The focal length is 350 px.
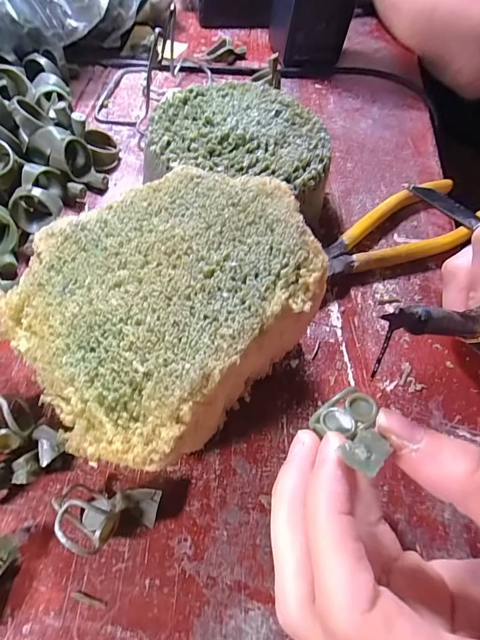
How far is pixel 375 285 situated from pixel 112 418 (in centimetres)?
15.9

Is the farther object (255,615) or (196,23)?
(196,23)

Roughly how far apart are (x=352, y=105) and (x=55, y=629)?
373mm

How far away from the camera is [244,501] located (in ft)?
0.459

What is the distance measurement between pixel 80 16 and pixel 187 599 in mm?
343

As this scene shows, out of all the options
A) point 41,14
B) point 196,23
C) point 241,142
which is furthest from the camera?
point 196,23

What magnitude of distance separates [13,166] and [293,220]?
0.157m

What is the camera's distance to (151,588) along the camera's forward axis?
12.2 centimetres

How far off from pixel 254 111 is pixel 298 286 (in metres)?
0.131

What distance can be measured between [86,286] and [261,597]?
0.128 m

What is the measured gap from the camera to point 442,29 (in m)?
0.336

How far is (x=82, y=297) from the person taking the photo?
0.127 meters

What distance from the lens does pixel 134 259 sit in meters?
0.133

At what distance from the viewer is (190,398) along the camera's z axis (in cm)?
11.0

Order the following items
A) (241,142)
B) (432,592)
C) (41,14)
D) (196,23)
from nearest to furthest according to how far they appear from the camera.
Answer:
(432,592) < (241,142) < (41,14) < (196,23)

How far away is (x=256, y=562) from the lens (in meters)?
0.130

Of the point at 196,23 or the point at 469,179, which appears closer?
the point at 196,23

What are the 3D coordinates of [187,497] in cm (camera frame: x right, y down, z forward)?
(-2.1, 7.0, 13.8)

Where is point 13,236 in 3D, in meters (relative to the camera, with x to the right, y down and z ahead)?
(-0.121, -0.044, 0.181)

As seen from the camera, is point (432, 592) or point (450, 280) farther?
point (450, 280)

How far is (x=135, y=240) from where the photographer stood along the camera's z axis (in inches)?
5.40

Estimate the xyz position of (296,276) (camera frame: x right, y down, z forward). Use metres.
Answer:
(0.019, -0.015, 0.125)

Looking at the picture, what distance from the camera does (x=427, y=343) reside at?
0.625 ft
